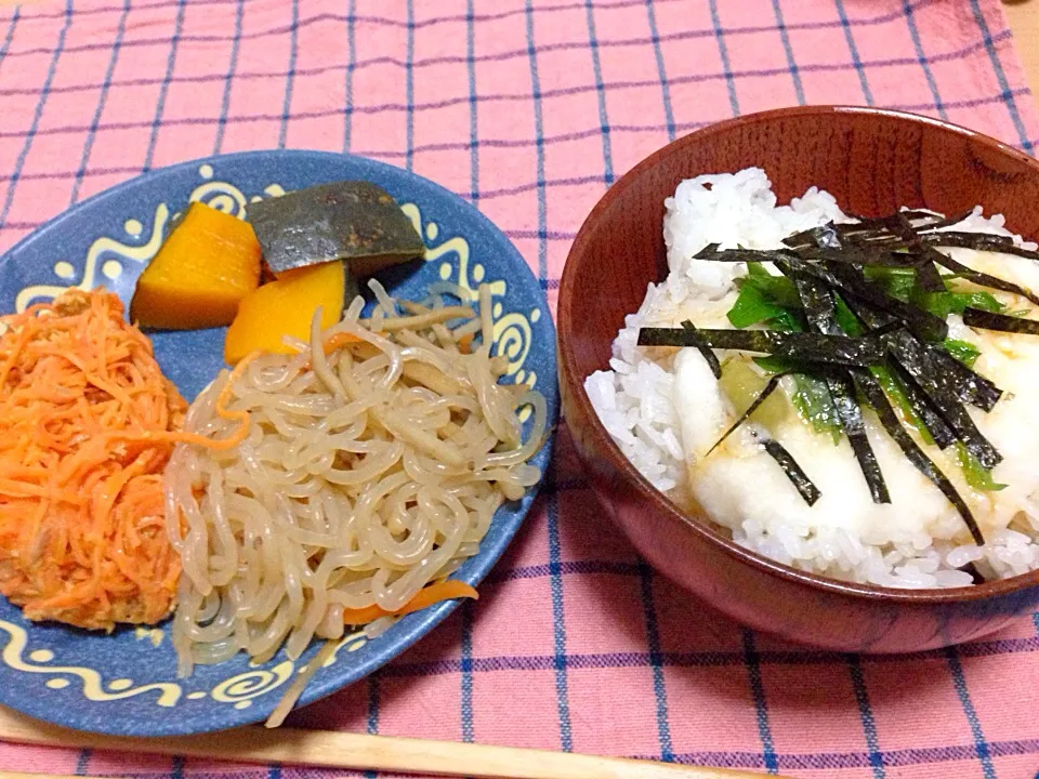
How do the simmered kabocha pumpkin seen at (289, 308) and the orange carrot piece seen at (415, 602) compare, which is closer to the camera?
The orange carrot piece
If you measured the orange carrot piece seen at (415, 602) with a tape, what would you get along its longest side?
3.7 cm
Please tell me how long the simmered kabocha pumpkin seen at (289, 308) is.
4.9 cm
